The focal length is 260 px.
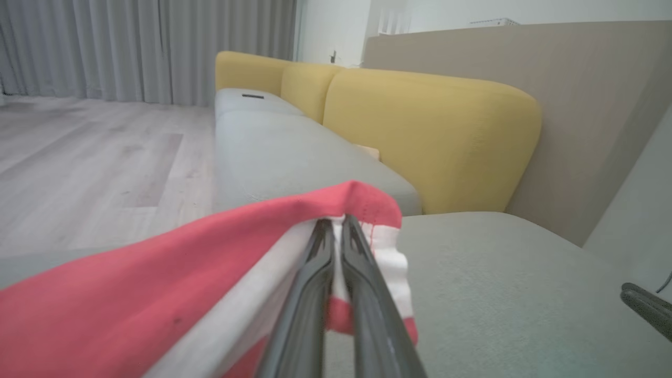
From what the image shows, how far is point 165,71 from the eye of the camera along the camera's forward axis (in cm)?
288.0

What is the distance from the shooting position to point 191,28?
2.81 m

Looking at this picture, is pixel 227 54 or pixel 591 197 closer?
pixel 591 197

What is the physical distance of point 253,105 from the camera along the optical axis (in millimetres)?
1552

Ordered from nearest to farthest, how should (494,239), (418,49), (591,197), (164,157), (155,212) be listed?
1. (494,239)
2. (591,197)
3. (155,212)
4. (418,49)
5. (164,157)

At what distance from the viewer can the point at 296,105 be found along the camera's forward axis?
2092 mm

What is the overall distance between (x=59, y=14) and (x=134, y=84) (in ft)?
2.79

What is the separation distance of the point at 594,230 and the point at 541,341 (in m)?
0.89

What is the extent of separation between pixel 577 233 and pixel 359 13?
1.82 meters

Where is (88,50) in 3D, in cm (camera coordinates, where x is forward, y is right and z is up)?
(251.2, -257.9, 157.2)

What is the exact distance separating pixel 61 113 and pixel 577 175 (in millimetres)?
3409

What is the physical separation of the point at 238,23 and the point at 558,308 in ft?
12.30

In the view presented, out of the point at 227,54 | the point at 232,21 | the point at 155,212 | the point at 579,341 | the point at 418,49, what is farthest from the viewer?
the point at 232,21

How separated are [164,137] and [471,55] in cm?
202.7

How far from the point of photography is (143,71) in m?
2.80

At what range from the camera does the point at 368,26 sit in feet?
5.53

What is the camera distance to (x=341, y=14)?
79.85 inches

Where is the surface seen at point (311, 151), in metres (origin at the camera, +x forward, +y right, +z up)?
(0.849, -0.081, 0.161)

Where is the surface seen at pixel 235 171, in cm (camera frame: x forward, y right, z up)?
(71.0, -27.9, 8.2)

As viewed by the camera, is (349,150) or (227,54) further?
(227,54)

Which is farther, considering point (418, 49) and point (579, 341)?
point (418, 49)

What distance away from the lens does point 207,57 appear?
2.99 meters

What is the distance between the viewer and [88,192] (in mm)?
1082
